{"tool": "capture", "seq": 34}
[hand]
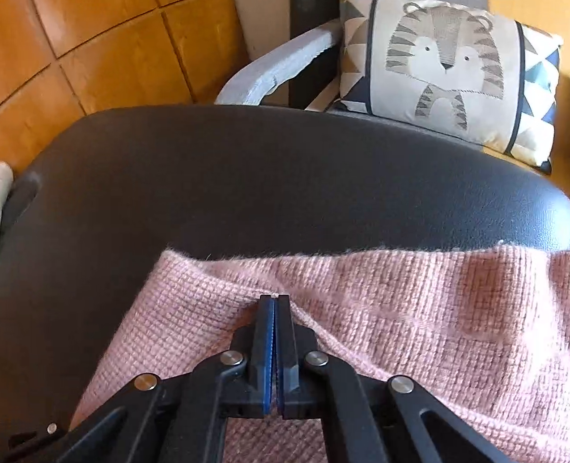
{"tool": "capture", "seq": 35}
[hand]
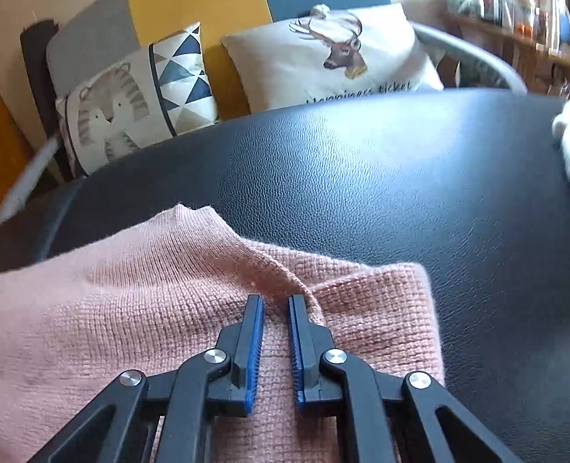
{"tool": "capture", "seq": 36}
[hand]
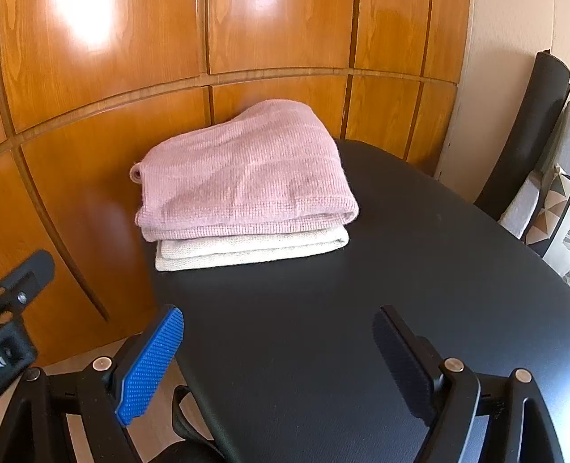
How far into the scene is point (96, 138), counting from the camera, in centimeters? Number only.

37.5

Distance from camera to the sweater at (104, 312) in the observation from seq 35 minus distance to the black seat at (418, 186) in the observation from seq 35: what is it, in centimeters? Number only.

-5.1

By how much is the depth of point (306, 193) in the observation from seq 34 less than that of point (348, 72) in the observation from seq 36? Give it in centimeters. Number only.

37.8

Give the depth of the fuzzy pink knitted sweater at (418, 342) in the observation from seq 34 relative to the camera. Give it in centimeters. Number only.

9.6

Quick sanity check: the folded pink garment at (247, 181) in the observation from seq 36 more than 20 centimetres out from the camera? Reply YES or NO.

YES

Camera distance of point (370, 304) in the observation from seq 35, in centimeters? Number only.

11.9

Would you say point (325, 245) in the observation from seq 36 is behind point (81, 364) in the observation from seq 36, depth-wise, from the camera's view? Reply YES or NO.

NO

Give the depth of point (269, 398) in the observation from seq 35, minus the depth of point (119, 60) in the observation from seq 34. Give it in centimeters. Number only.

-46.4

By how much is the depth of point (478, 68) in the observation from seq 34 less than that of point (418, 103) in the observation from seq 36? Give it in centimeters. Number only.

41.3

